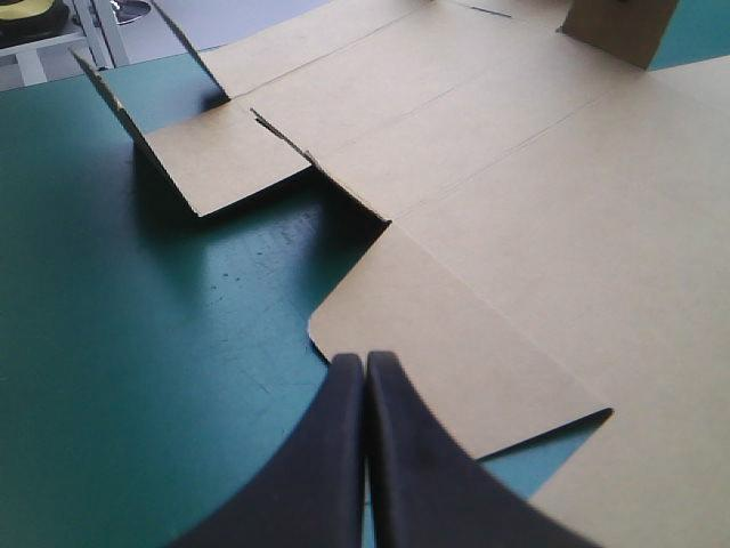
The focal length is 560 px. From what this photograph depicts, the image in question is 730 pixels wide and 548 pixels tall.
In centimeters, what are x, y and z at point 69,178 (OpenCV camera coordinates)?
(-25.3, -5.9, 49.5)

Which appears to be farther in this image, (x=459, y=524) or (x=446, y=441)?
(x=446, y=441)

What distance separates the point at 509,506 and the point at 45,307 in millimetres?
385

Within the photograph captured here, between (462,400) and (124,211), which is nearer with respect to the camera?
(462,400)

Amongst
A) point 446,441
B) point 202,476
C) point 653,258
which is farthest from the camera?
point 653,258

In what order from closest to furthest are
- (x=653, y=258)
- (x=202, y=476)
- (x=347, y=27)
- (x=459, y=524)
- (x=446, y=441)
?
1. (x=459, y=524)
2. (x=446, y=441)
3. (x=202, y=476)
4. (x=653, y=258)
5. (x=347, y=27)

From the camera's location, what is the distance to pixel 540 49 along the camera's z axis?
2.097 ft

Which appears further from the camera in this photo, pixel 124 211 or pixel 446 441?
pixel 124 211

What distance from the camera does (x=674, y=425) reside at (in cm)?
28.8

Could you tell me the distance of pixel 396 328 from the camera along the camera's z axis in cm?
34.6

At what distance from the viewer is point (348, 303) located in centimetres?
36.5

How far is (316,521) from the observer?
0.063 metres

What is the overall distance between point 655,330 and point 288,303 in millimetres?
223

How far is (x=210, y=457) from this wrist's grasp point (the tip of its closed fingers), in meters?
0.201

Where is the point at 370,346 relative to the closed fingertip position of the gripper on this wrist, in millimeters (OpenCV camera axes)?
(4, 28, 216)

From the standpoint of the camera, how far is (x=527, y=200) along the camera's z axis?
43.6 cm

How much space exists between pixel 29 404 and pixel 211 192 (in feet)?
0.689

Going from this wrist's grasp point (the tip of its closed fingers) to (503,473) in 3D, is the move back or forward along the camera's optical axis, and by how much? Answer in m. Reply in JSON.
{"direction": "forward", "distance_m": 0.154}

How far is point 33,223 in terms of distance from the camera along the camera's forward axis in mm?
448

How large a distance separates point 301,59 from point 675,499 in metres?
0.559

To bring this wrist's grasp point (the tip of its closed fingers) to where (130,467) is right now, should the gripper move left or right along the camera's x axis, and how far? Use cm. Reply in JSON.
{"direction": "left", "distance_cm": 11.7}

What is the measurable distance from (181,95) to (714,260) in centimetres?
51.6

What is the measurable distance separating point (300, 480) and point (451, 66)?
1.976 ft

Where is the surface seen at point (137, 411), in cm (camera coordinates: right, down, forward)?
(-12.2, 9.1, 31.2)

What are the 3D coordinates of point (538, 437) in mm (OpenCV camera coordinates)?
(90, 97, 287)

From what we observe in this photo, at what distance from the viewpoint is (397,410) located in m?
0.091

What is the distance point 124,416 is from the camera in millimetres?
310
